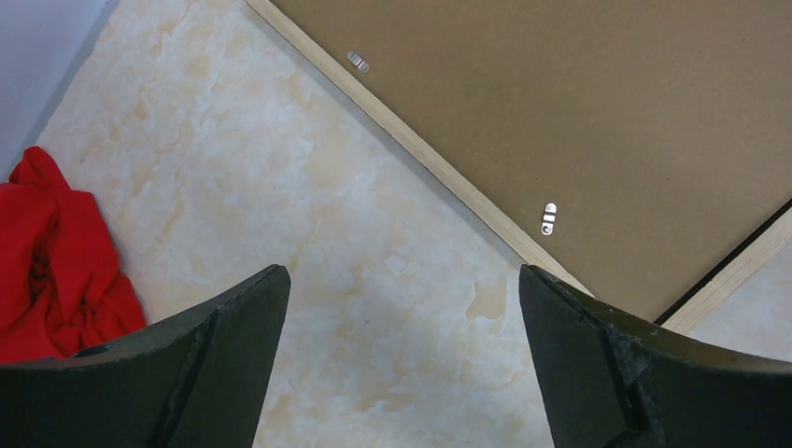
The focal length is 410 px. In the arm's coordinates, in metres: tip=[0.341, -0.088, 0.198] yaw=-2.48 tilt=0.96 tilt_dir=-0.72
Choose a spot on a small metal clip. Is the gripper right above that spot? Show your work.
Small metal clip: at (548, 218)
Spot straight below the gripper: (460, 263)
Offset right in the picture ≈ 0.066 m
Offset up in the picture ≈ 0.033 m
Picture right, in the arm's axes = (cos(yaw), sin(yaw)) = (cos(-2.48), sin(-2.48)) = (-0.789, -0.614)
Picture up, in the arm's axes = (-sin(yaw), cos(yaw)) = (0.614, -0.789)
Move = offset right × picture right + offset up × picture up = 0.066 × (-0.789, -0.614) + 0.033 × (0.614, -0.789) = (-0.032, -0.067) m
New position = tip + move = (0.341, -0.088) + (-0.032, -0.067) = (0.309, -0.155) m
Distance to move = √((-0.032)² + (-0.067)²) = 0.074 m
Lined up (within 0.02 m)? 0.074 ≥ 0.02, so no
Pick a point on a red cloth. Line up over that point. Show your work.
Red cloth: at (70, 305)
Spot straight below the gripper: (460, 263)
Offset right in the picture ≈ -0.330 m
Offset up in the picture ≈ -0.038 m
Picture right, in the arm's axes = (cos(yaw), sin(yaw)) = (cos(-2.48), sin(-2.48)) = (-0.789, -0.614)
Picture up, in the arm's axes = (-sin(yaw), cos(yaw)) = (0.614, -0.789)
Move = offset right × picture right + offset up × picture up = -0.330 × (-0.789, -0.614) + (-0.038) × (0.614, -0.789) = (0.237, 0.233) m
New position = tip + move = (0.341, -0.088) + (0.237, 0.233) = (0.578, 0.145) m
Distance to move = √(0.237² + 0.233²) = 0.332 m
Lined up already (within 0.02 m)? 0.332 ≥ 0.02, so no
